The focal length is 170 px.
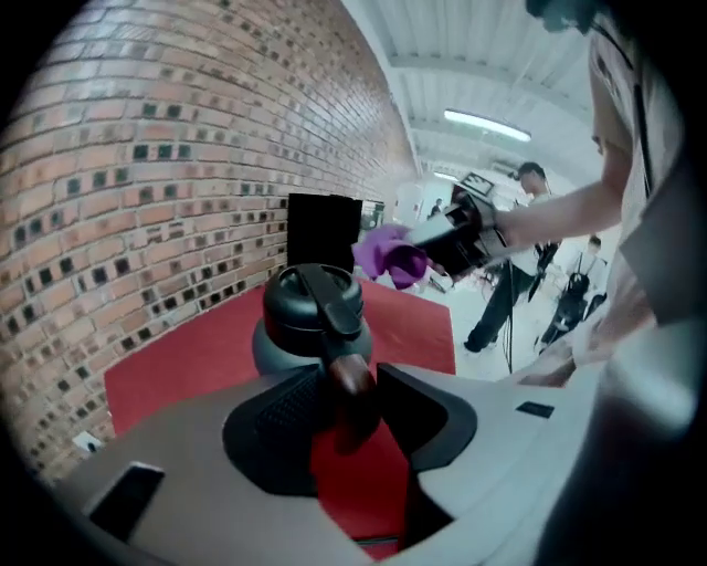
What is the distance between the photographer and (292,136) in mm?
643

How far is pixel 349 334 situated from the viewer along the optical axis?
9.5 cm

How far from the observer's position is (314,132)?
744 mm

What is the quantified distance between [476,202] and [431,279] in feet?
8.786

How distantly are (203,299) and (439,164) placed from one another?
19.649ft

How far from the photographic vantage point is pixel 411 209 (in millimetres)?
1564

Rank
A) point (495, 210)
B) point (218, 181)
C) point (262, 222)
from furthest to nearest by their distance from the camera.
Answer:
point (262, 222), point (218, 181), point (495, 210)

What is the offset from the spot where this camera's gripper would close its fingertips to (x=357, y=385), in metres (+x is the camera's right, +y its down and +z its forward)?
(-0.003, 0.008, -0.025)

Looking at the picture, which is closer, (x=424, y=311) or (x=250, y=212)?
(x=424, y=311)

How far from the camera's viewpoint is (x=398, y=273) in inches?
8.85

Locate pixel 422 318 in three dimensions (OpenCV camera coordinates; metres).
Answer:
(0.234, 0.133, 0.489)

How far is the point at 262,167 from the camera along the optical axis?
0.590 metres

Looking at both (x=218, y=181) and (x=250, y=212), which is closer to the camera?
(x=218, y=181)

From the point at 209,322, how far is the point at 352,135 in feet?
4.838

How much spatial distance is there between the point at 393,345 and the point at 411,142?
4.085m

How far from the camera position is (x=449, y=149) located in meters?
3.281

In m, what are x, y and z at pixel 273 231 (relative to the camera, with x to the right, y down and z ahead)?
(-0.375, -0.227, 0.783)

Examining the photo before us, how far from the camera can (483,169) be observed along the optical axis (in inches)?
133.63

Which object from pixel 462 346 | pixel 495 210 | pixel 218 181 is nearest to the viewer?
pixel 495 210

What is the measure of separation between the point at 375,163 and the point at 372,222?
1.292m

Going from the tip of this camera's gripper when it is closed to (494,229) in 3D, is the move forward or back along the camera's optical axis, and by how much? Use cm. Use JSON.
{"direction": "forward", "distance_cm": 8.4}

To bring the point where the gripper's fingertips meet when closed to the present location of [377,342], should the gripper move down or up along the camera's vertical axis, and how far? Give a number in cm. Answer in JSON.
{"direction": "down", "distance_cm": 10.3}

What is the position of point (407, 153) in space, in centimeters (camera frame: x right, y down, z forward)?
(119.0, -249.2, 280.0)

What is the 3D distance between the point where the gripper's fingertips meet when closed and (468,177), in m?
0.299

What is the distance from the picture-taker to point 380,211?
2.897 feet

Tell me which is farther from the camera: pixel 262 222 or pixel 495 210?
pixel 262 222

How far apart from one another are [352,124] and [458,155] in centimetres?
437.7
